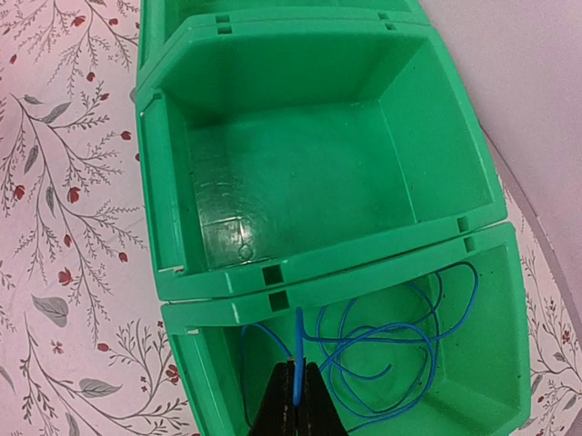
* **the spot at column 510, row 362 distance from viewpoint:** 5.0 in
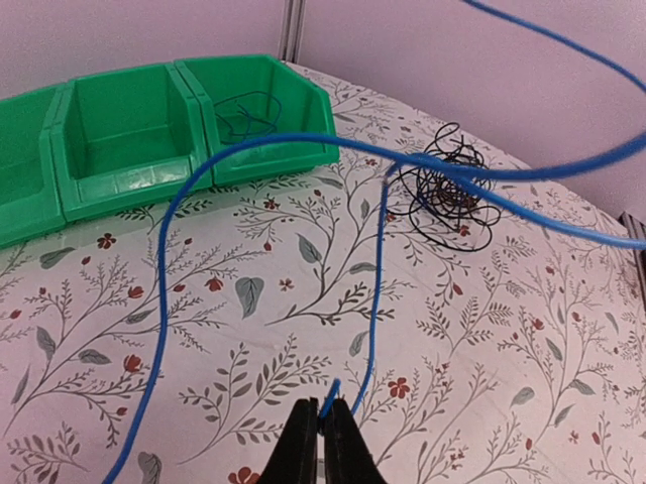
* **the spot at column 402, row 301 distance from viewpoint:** 9.5 in
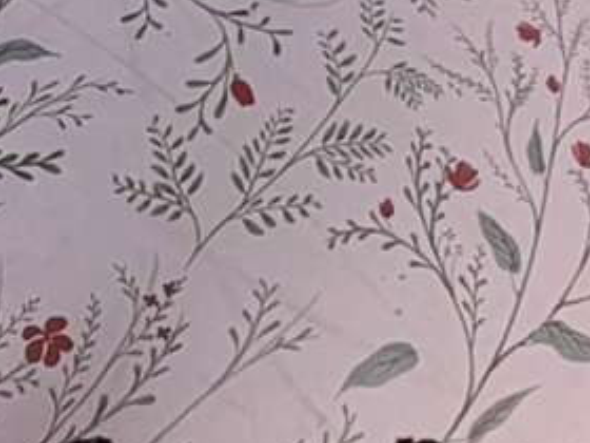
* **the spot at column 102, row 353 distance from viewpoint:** 7.5 in
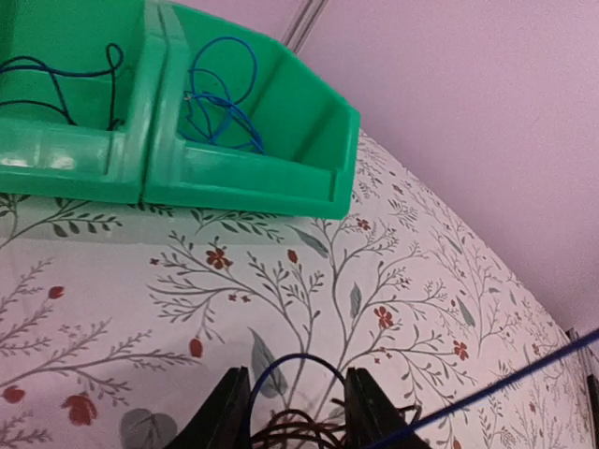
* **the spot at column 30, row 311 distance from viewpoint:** 3.4 in
